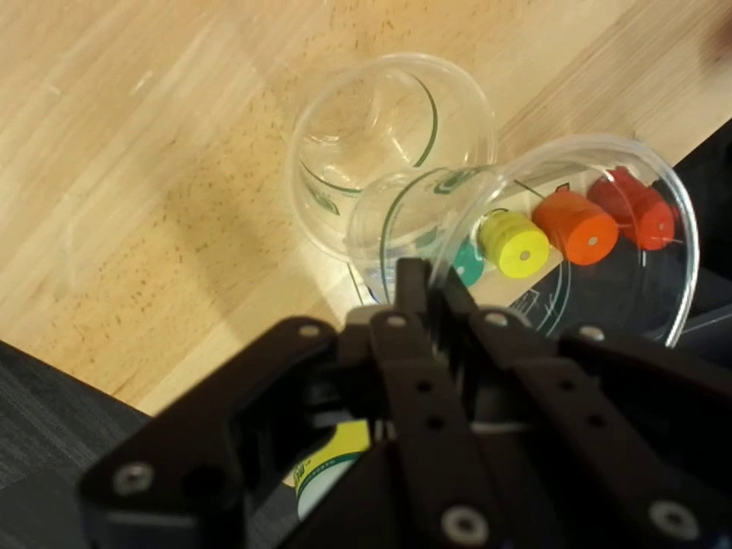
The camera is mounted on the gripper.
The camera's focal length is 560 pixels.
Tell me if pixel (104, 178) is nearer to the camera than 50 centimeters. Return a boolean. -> true
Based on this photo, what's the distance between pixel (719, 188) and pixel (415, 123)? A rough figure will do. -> I get 1.41 meters.
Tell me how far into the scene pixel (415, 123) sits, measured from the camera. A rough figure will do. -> It's 0.35 meters away.
